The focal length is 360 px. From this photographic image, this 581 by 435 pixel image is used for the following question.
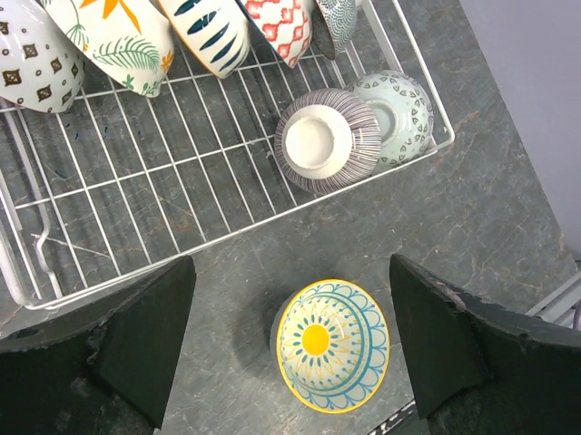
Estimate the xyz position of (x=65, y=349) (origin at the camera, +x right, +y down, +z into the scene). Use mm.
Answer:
(-43, 25, 65)

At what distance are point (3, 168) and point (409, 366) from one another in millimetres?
379

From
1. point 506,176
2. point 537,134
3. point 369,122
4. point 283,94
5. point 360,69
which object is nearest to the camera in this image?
point 369,122

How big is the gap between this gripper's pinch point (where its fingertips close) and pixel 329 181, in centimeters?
20.7

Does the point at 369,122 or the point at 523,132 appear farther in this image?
the point at 523,132

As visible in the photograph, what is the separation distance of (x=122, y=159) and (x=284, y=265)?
0.682ft

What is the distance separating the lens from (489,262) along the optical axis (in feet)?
1.799

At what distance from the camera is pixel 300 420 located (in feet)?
1.243

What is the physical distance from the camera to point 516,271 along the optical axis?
0.569 m

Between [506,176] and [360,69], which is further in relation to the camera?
[506,176]

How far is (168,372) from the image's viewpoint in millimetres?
117

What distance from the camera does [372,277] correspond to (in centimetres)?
45.5

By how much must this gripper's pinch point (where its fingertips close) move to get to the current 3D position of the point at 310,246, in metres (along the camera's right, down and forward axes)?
(0.019, 0.016, 0.279)

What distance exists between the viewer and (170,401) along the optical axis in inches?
13.13

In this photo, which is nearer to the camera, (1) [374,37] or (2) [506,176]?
(1) [374,37]

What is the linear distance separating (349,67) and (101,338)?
1.708 ft

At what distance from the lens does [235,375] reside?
1.189 feet

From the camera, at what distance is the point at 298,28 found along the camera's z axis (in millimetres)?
346

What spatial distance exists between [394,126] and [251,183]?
17.1 centimetres

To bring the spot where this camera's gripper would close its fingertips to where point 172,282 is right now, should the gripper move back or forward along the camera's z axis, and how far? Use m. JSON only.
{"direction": "back", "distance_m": 0.029}

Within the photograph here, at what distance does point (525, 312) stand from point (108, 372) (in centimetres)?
63.8

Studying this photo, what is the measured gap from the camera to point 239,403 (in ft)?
1.174

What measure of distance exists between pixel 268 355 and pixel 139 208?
205 millimetres

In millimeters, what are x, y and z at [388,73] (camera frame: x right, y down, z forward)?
(98, -152, 374)

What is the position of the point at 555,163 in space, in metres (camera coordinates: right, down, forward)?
(0.478, -0.099, 0.646)

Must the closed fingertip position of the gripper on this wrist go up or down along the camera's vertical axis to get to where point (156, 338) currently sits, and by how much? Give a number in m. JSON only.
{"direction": "down", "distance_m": 0.018}

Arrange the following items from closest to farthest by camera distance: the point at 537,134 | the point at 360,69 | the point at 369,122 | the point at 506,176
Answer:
the point at 369,122 → the point at 360,69 → the point at 506,176 → the point at 537,134
